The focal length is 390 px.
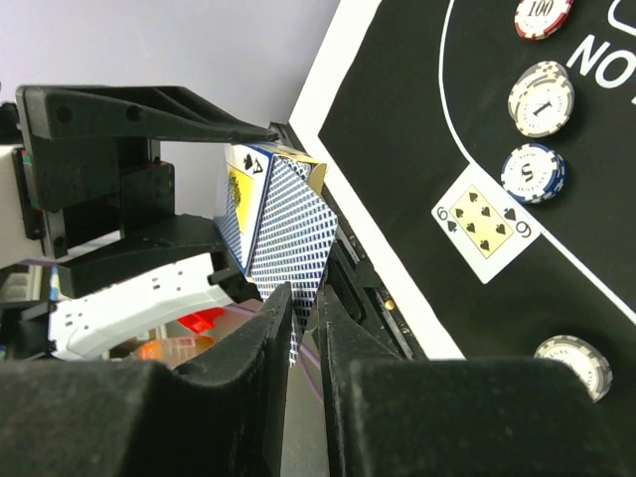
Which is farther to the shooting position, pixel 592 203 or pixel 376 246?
pixel 376 246

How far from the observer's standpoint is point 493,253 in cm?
31.6

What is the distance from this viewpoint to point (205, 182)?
0.71 metres

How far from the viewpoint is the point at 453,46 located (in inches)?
14.08

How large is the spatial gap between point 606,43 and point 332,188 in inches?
12.54

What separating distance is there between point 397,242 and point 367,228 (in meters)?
0.05

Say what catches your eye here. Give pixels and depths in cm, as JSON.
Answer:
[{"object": "top card", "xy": [288, 238], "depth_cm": 16.7}]

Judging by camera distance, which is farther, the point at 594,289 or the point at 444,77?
the point at 444,77

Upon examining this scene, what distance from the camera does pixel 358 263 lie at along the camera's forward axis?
1.537 feet

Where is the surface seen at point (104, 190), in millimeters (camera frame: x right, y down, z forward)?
(-123, -29, 220)

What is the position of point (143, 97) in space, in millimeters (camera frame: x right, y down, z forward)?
(-97, -78, 212)

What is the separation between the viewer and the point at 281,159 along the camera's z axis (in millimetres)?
177

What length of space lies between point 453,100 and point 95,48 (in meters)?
0.45

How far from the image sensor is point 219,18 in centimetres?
52.3

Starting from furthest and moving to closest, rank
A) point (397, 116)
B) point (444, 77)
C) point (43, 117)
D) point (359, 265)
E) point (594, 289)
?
point (359, 265), point (397, 116), point (444, 77), point (594, 289), point (43, 117)

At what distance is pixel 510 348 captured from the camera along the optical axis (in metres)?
0.30

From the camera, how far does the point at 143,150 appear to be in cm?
24.7

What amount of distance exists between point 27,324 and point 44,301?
30 mm
